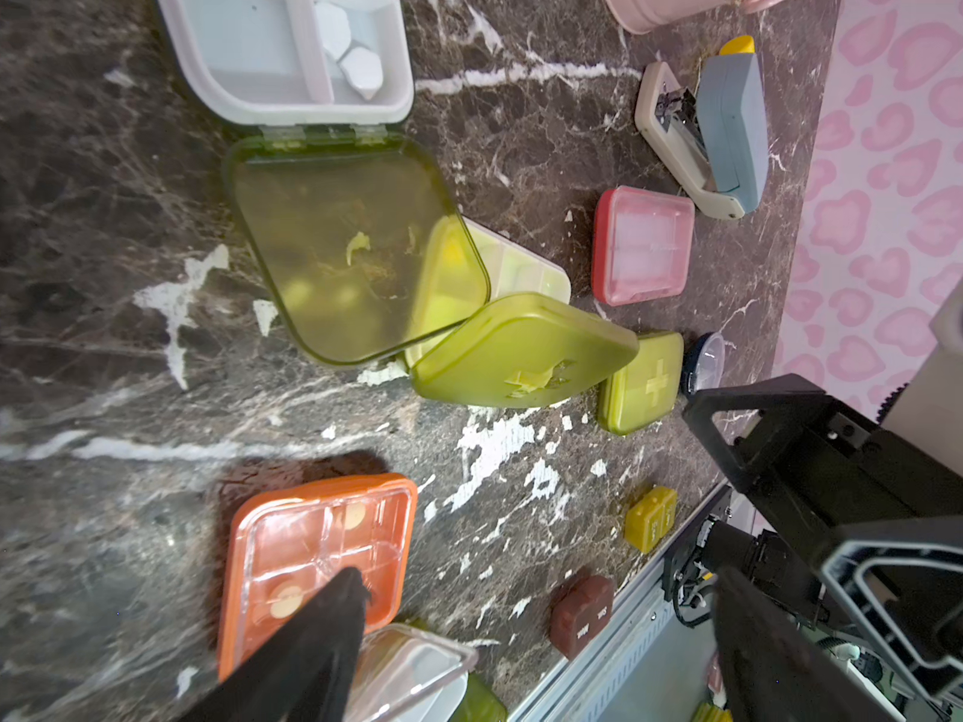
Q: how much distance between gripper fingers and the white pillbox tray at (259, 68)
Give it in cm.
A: 15.1 cm.
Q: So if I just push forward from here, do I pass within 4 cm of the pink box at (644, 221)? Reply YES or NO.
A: NO.
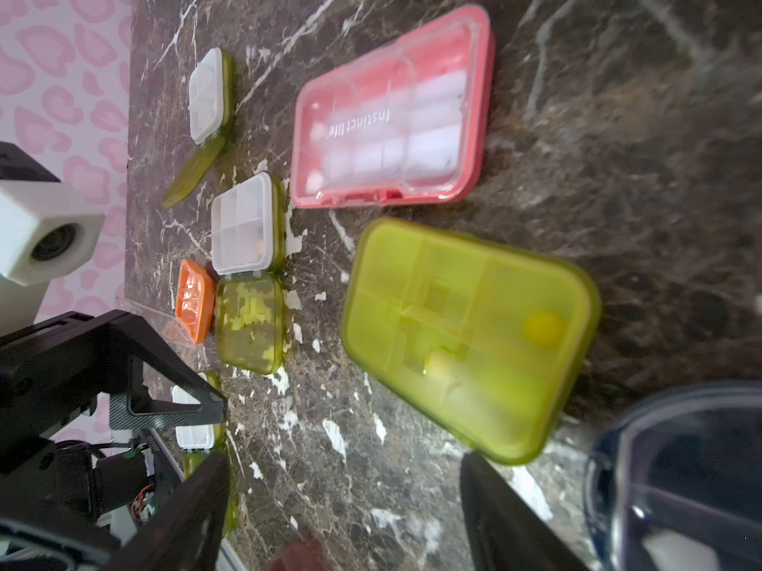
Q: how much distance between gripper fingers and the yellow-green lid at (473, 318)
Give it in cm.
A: 6.7 cm.
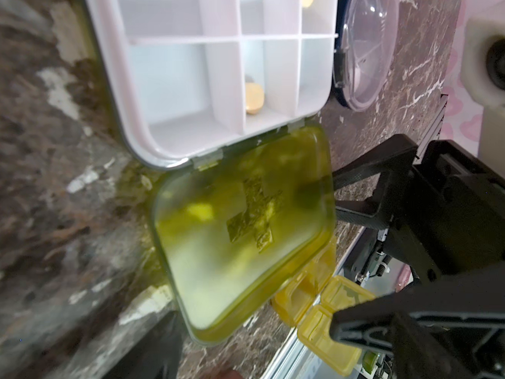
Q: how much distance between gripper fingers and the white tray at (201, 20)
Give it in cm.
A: 10.0 cm.
